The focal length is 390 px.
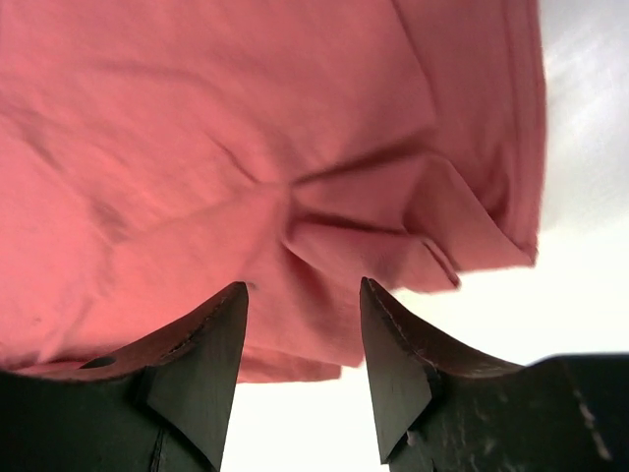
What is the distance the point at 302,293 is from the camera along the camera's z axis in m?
0.193

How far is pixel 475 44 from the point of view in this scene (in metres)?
0.133

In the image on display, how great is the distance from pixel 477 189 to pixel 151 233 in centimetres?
16.9

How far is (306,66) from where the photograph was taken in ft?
0.490

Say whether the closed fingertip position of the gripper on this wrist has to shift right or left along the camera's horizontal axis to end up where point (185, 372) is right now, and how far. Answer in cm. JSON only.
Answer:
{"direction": "left", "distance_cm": 2.2}

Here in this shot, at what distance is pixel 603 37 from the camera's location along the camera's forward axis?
132 mm

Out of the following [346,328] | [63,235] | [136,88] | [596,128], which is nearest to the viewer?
[596,128]

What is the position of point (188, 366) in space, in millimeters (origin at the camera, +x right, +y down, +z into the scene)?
(-27, 27, 81)

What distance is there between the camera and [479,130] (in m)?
0.142

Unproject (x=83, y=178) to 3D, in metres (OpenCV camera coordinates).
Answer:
(-0.125, -0.032, 0.206)

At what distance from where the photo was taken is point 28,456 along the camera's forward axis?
0.138 ft

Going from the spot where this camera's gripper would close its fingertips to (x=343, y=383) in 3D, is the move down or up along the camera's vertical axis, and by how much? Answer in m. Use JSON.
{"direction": "down", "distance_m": 0.075}

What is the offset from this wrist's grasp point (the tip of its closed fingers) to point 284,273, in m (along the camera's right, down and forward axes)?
(-0.010, -0.002, 0.041)

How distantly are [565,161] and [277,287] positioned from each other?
0.451ft

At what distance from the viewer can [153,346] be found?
0.086 metres

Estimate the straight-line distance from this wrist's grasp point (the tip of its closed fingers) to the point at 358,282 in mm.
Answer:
36

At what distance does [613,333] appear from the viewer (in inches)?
7.45

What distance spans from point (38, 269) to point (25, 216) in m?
0.041

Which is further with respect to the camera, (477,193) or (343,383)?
(343,383)

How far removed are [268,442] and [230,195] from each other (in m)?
0.215

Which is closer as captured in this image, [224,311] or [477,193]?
[224,311]

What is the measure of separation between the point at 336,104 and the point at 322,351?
4.92 inches

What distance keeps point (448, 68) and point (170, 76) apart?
11.3cm

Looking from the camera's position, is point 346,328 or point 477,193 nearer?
point 477,193

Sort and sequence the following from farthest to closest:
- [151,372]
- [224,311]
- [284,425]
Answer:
[284,425] > [224,311] > [151,372]

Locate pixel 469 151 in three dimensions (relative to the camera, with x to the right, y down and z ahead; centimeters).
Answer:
(5.8, -3.3, 14.6)

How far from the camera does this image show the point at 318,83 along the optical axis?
0.151 metres
